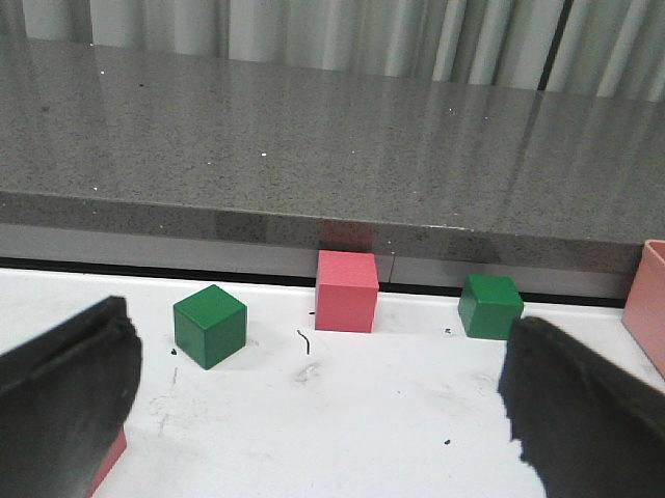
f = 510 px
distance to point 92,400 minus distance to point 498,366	-42 cm
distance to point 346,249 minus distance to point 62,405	48 cm
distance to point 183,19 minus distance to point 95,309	96 cm
